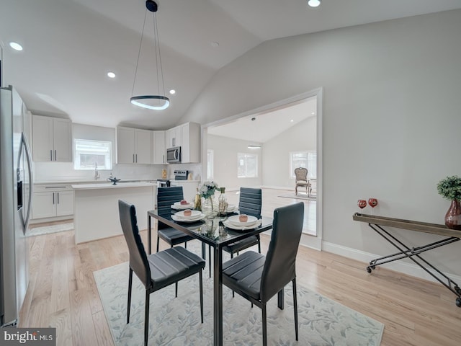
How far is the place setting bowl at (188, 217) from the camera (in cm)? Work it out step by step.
Edges: (171, 216), (205, 216)
Actual span ≈ 30.7 cm
Span in the image = 205 − 171 = 34 px
Focal length ≈ 200 px
Distance = focal length × actual span / span in the image = 200 × 30.7 / 34 = 180.6 cm
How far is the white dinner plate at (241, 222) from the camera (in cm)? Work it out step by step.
Edges: (227, 219), (257, 220)
Actual span ≈ 25.1 cm
Span in the image = √((257 − 227)² + (220 − 219)²) = 30 px
Distance = focal length × actual span / span in the image = 200 × 25.1 / 30 = 167.3 cm
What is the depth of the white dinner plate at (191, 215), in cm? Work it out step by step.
Edges: (171, 215), (201, 214)
Actual span ≈ 27.8 cm
Span in the image = √((201 − 171)² + (215 − 214)²) = 30 px
Distance = focal length × actual span / span in the image = 200 × 27.8 / 30 = 185.3 cm
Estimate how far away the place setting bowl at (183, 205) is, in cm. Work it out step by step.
Edges: (171, 206), (193, 203)
Actual span ≈ 25.7 cm
Span in the image = √((193 − 171)² + (206 − 203)²) = 22 px
Distance = focal length × actual span / span in the image = 200 × 25.7 / 22 = 233.6 cm
